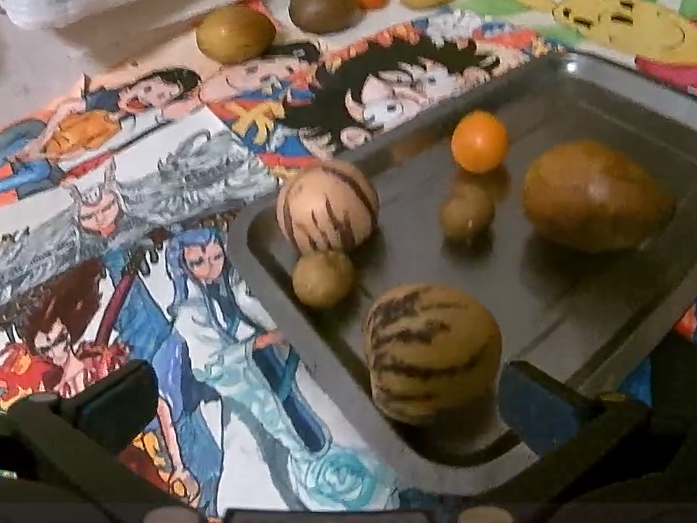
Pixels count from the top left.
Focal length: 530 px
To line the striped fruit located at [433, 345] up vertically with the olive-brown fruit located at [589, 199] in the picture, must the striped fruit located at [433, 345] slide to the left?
No.
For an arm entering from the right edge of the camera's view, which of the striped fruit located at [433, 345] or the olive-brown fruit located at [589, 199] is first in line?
The olive-brown fruit.
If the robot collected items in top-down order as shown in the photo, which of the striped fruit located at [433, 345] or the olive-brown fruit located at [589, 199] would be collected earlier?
The olive-brown fruit.
